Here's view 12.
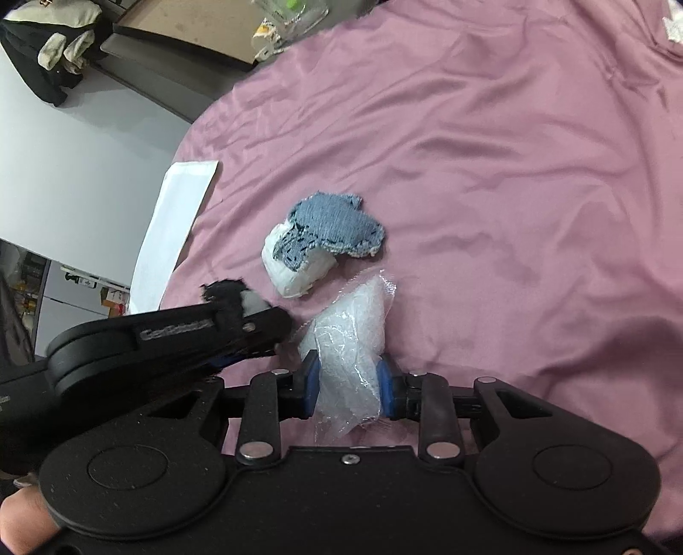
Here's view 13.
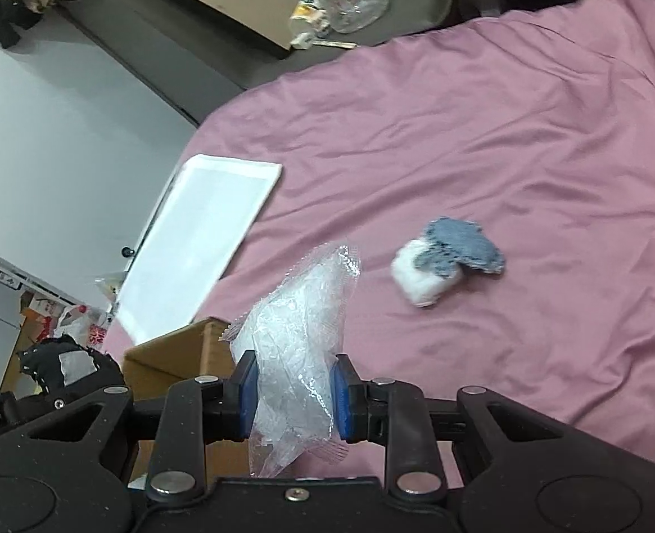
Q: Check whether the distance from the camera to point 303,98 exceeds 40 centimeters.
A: Yep.
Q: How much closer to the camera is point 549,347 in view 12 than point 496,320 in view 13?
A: 16.7 centimeters.
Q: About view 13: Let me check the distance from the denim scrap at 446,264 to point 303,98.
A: 39.0 centimeters.
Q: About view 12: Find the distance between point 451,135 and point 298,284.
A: 13.6 centimeters.
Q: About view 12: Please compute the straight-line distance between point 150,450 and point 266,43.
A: 78.2 centimeters.
